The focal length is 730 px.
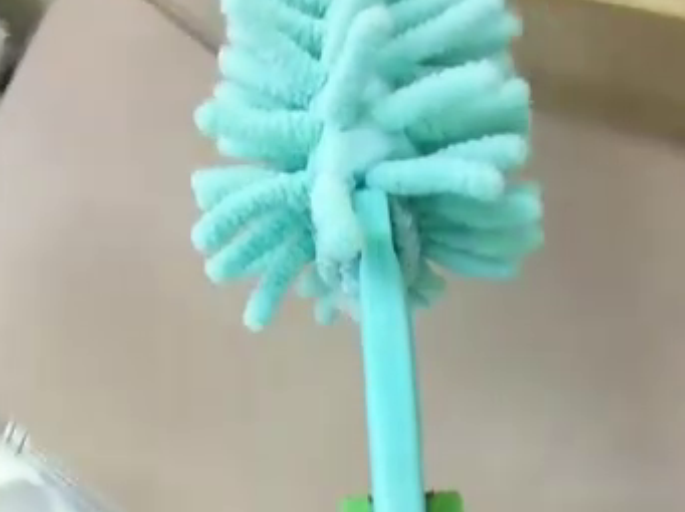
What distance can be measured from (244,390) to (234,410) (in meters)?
0.016

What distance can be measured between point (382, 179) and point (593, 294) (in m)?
0.293

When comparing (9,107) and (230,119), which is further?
(9,107)

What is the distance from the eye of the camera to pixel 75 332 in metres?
0.611

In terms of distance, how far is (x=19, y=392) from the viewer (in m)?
0.630

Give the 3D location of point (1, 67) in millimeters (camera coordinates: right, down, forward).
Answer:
(-1282, -751, 2529)

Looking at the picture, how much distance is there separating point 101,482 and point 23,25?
221.7 centimetres

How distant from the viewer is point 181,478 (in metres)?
0.507

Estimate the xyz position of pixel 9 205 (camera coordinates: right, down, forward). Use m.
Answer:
(-0.352, -0.060, 0.724)

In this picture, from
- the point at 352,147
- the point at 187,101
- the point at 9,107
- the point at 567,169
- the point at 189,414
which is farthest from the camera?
the point at 9,107

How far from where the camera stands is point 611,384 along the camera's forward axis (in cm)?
38.1

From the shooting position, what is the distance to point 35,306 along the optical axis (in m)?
0.650

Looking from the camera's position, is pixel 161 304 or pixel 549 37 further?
pixel 161 304

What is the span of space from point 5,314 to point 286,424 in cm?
36.4

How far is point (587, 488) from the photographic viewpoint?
370mm

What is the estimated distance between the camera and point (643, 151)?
410 millimetres

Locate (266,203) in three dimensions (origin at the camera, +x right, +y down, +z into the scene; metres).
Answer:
(-0.016, -0.011, 0.156)

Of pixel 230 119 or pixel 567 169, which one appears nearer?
pixel 230 119

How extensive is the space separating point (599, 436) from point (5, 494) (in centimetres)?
64.4

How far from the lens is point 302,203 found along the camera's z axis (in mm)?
153

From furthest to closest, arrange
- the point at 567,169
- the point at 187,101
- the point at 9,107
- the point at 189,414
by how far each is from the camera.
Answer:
the point at 9,107 > the point at 187,101 > the point at 189,414 > the point at 567,169

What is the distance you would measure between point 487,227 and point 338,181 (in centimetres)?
3.6

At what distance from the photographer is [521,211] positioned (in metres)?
0.154
